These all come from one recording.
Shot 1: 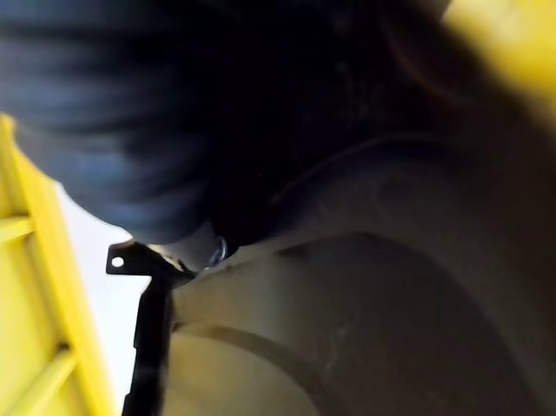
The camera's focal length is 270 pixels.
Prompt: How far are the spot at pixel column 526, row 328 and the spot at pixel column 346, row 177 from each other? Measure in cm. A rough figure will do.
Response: Approximately 8 cm.

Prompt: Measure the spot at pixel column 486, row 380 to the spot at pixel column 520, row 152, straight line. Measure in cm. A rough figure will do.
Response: Roughly 8 cm in a straight line.

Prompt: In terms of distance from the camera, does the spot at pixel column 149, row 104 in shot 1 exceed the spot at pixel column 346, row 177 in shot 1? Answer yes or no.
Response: no

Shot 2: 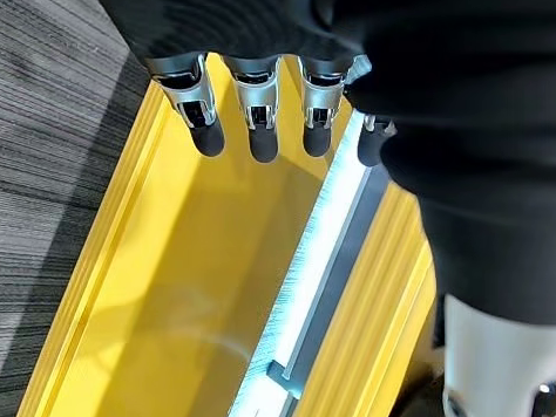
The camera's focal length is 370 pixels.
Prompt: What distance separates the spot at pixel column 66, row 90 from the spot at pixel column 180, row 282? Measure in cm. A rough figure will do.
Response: Roughly 33 cm.

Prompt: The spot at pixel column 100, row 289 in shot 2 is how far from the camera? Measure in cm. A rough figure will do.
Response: Around 45 cm.

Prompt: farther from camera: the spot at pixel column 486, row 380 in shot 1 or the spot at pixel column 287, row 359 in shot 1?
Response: the spot at pixel column 287, row 359 in shot 1

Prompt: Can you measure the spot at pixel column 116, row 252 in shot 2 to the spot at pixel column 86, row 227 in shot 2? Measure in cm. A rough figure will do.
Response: That's roughly 22 cm.

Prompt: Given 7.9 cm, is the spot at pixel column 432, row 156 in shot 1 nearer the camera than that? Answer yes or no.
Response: no

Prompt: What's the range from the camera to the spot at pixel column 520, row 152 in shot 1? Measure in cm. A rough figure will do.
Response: 10 cm from the camera.

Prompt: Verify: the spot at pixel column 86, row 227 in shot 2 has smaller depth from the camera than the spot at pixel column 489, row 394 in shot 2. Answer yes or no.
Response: no

